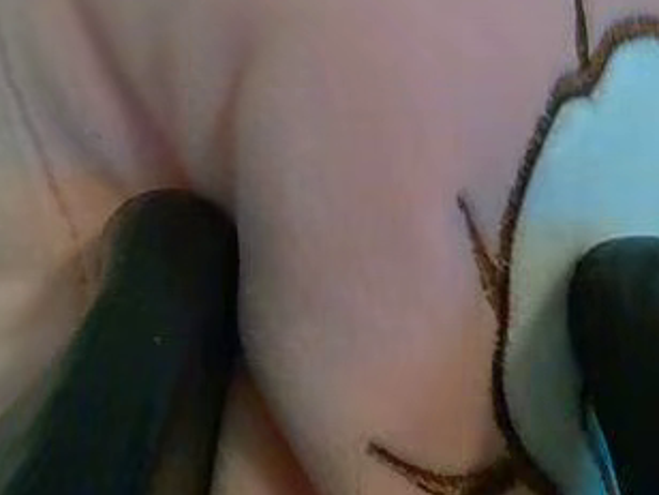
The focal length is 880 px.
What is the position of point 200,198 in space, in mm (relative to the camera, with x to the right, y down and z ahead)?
(-14, -6, 97)

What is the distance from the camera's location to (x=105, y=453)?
2.54 inches

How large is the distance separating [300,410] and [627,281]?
36mm

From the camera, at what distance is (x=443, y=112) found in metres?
0.093

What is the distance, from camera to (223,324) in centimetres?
8.7

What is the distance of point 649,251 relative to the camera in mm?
95

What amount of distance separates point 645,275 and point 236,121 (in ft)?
0.149

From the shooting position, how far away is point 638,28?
112mm

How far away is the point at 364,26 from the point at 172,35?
22mm

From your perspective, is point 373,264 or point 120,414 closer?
point 120,414

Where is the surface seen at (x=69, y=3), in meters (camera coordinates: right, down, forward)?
(-0.031, -0.029, 0.102)

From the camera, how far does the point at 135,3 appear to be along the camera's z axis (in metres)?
0.098

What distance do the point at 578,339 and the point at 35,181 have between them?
0.067m

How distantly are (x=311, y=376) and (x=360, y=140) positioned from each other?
2.4 cm

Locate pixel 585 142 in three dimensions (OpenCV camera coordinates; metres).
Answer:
(0.031, -0.013, 0.105)

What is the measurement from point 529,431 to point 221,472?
33 millimetres

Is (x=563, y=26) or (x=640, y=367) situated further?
(x=563, y=26)

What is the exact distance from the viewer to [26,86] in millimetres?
106

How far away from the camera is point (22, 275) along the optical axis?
0.106 metres

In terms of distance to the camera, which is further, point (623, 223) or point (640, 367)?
point (623, 223)

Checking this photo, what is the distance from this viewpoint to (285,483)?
0.087m
